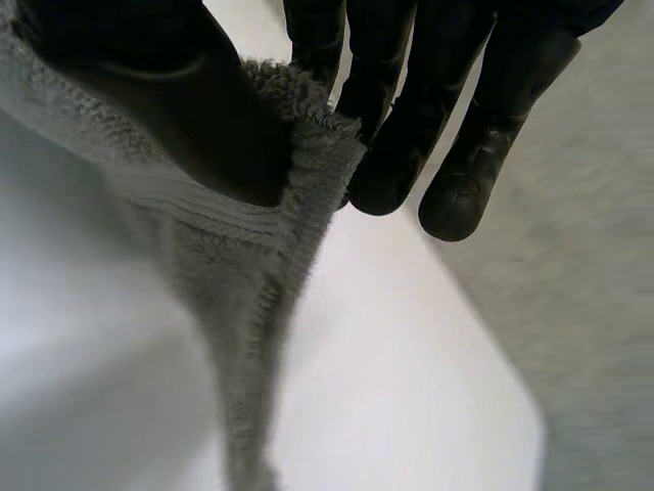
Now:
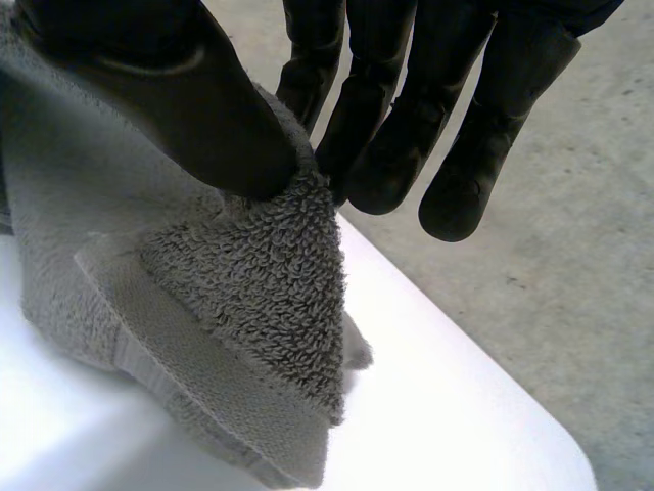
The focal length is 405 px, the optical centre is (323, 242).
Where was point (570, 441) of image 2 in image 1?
[533, 408]
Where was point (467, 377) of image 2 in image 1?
[455, 333]
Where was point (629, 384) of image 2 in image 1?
[600, 372]
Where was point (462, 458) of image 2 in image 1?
[432, 391]
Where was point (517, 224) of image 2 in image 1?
[538, 209]
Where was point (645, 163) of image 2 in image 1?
out of view
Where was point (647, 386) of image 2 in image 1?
[614, 377]
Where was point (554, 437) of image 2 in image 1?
[519, 400]
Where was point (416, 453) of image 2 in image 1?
[395, 376]
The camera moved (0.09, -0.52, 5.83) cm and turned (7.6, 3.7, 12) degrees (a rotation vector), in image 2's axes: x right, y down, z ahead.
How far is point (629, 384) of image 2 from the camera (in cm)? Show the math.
Same point in image 1: (600, 372)
Lens distortion: small
Without the rotation = (600, 372) rotated by (-7.6, -3.7, -12) degrees = (600, 367)
Disparity in x = 600 - 629 = -29 px
Pixels from centre = 600 - 323 = 277 px
Depth = (focal length * move right - pixels from centre * move ahead) / disparity = (405 * 0.09 - 277 * 5.83) / (-29) = (36.45 - 1614.91) / (-29) = -1578.46 / (-29) = 54.4 cm
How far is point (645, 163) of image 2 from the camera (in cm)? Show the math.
Same point in image 1: out of view, so can't triangulate
Estimated depth: about 48.5 cm
